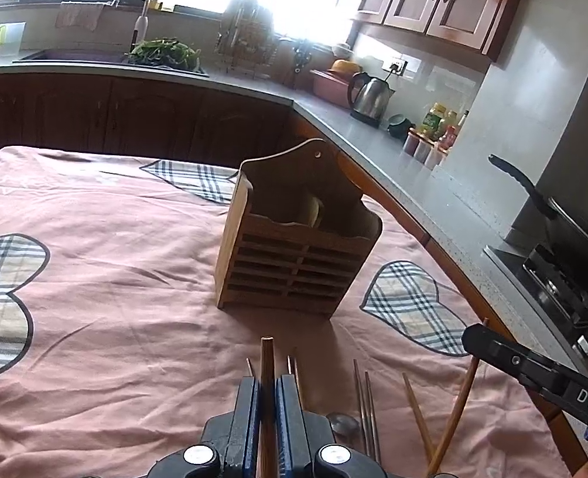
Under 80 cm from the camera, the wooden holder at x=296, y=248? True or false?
True.
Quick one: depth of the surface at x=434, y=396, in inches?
14.6 in.
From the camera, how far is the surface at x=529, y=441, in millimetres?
348 mm.
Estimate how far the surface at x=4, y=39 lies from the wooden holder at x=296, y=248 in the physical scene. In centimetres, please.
169.6 cm.
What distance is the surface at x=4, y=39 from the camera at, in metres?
1.028 m.
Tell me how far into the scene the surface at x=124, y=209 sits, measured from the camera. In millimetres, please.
461 mm.
